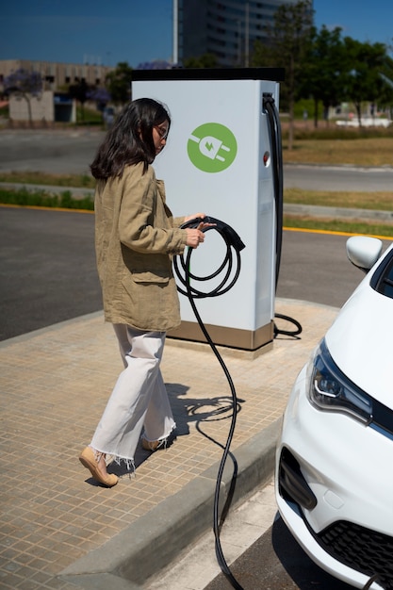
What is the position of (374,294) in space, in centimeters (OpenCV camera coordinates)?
(79, 0, 372)

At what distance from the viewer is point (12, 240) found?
472 inches

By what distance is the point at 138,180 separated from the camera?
3.95m

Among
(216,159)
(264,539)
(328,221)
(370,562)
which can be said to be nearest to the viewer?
(370,562)

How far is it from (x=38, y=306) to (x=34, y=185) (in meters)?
11.6

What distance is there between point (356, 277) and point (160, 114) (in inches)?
236

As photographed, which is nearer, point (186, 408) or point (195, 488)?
point (195, 488)

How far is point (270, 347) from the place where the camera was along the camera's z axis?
652 centimetres

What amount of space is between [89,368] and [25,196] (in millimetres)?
11294

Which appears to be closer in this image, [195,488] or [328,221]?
[195,488]

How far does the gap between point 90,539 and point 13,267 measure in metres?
6.89

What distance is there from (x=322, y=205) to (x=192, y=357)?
10.1 meters

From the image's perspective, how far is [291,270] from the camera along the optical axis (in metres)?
10.0

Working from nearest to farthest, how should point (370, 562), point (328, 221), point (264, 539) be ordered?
point (370, 562) < point (264, 539) < point (328, 221)

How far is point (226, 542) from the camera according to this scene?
12.7 feet

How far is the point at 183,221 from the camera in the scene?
177 inches

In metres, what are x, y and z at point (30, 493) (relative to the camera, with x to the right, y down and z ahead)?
(-0.79, 0.95, 4.00)

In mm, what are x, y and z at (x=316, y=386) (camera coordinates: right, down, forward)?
(477, 366, 3330)

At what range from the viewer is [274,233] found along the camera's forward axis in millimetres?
6344

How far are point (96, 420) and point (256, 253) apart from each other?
1.85m

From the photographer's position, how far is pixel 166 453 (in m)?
4.53

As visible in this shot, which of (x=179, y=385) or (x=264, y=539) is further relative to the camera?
(x=179, y=385)

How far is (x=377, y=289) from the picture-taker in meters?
3.78
